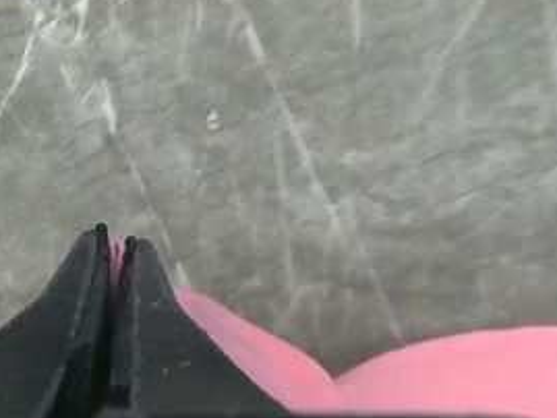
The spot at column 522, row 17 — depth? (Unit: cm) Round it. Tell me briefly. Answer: 56cm, roughly.
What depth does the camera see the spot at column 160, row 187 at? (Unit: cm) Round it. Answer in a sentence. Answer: It's roughly 44cm from the lens.
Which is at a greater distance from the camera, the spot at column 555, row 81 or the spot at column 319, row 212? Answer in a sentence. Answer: The spot at column 555, row 81 is further.
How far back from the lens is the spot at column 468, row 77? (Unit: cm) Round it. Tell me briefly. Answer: 54cm, roughly.
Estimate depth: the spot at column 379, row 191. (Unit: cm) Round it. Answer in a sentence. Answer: It's roughly 49cm from the lens.
